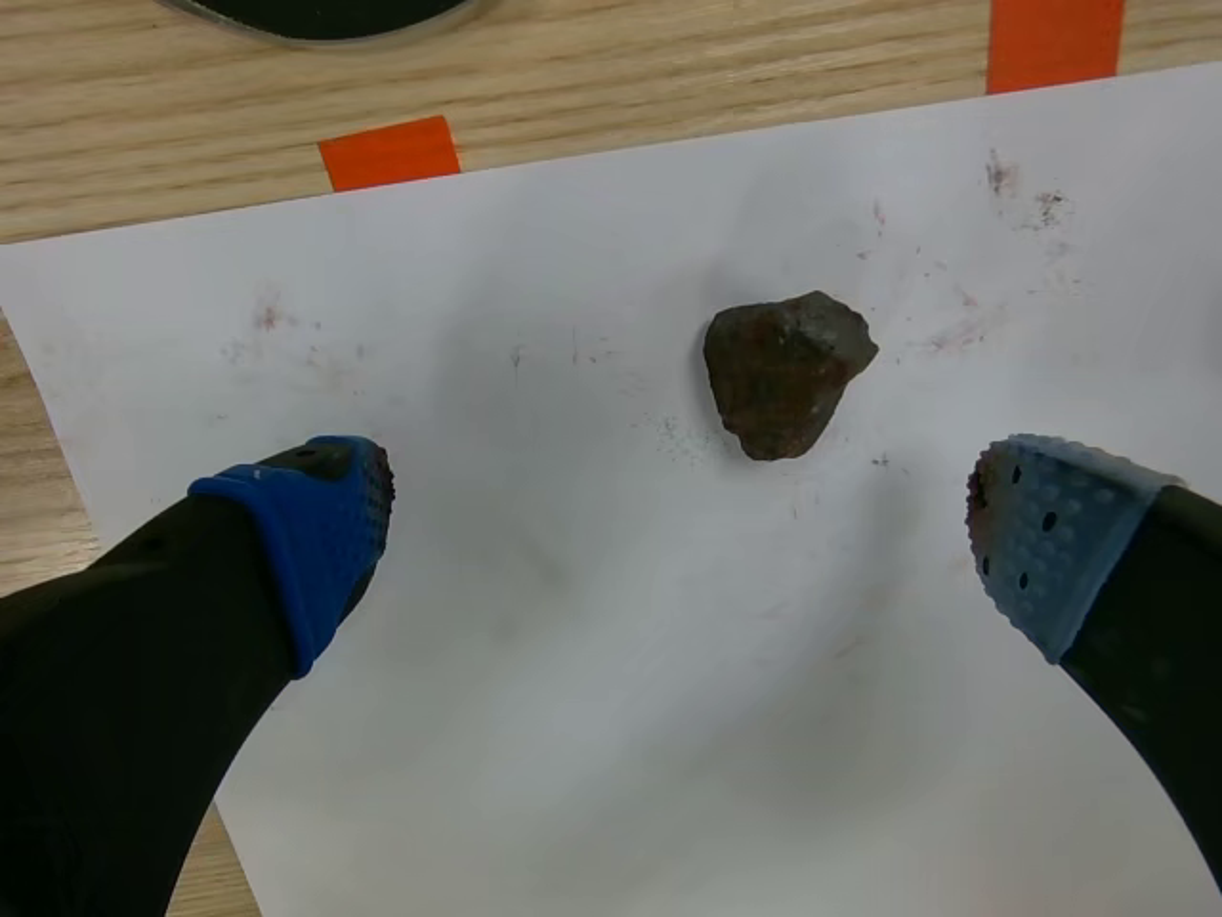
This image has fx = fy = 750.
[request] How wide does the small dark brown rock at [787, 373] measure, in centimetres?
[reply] It measures about 2.5 centimetres.
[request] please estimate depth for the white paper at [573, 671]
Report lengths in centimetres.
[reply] It's 15.3 centimetres away.
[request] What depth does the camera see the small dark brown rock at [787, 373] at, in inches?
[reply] 4.4 inches from the camera.
